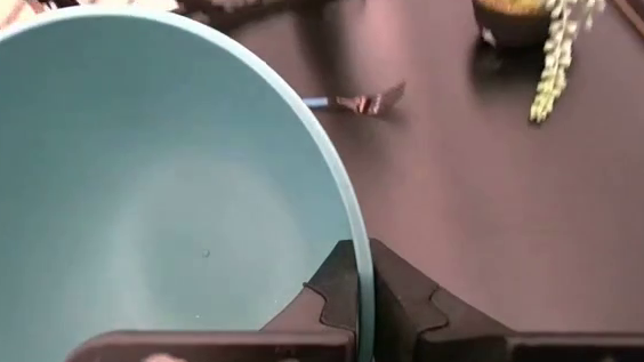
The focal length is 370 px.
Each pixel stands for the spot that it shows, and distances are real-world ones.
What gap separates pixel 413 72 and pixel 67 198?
14.57 inches

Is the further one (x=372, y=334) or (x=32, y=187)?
(x=32, y=187)

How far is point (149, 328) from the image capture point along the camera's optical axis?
143mm

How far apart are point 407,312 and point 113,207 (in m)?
0.126

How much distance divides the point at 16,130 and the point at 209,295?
0.085 m

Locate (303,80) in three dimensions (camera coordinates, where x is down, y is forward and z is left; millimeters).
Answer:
(-125, 464, 23)

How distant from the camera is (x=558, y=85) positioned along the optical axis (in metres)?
0.350

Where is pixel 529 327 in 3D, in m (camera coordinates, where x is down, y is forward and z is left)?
(0.105, 0.261, -0.149)

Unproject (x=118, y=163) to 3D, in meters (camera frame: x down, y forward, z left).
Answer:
(-0.006, 0.138, 0.076)

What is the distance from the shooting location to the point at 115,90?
120mm

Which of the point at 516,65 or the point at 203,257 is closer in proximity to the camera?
the point at 203,257

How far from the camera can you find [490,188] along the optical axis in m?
0.324

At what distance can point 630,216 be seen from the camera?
0.282 metres

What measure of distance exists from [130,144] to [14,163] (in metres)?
0.037

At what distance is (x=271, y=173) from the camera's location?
0.413ft

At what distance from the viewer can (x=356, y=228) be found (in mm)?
89

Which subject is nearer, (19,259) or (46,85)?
(46,85)

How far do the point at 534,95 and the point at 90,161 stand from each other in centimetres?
38.0

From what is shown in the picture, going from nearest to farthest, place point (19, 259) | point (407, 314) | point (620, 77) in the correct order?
point (407, 314) < point (19, 259) < point (620, 77)

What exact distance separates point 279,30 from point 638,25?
0.417m

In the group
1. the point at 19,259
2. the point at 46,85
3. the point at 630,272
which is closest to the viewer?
the point at 46,85

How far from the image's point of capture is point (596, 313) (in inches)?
10.03

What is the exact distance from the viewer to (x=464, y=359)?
0.145ft
